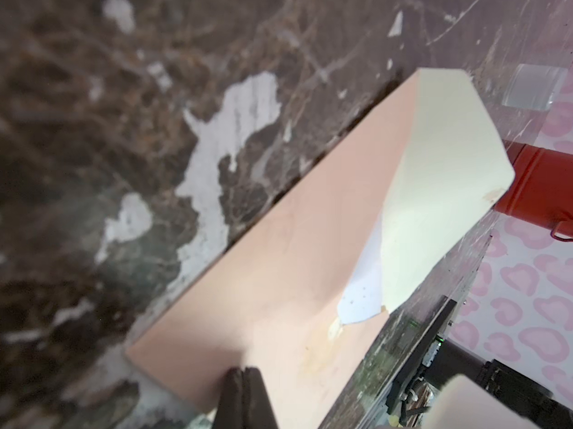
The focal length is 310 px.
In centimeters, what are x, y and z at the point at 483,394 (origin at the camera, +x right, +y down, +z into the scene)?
(6.0, 5.2, 10.7)

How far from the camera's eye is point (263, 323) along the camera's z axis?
3.65 inches

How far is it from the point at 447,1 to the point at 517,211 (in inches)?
16.75

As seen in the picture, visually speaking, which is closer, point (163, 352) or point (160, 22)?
point (160, 22)

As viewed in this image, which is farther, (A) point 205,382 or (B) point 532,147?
(B) point 532,147

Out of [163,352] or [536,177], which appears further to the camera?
[536,177]

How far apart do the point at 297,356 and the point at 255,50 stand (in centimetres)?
10.4

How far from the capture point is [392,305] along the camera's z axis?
0.20 meters

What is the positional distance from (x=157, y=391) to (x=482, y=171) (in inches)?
6.70

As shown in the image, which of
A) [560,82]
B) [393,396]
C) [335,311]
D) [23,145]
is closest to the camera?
[23,145]

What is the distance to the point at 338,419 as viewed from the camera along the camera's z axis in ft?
0.81

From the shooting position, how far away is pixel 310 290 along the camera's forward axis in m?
0.11

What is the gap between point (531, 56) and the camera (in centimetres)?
25.1

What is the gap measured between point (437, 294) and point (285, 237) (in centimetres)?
36.7

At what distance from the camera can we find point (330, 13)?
0.223ft

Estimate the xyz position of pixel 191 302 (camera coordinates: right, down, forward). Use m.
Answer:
(-0.022, 0.019, 0.067)

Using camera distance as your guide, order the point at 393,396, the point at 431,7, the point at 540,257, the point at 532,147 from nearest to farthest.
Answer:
the point at 431,7 → the point at 393,396 → the point at 532,147 → the point at 540,257

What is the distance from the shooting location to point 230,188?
6.4cm

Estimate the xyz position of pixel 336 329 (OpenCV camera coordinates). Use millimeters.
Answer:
(21, 49, 144)

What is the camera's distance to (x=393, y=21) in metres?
0.09

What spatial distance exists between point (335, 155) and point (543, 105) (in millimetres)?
211

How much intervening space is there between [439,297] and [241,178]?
16.42 inches

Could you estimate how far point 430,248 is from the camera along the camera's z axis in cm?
19.1
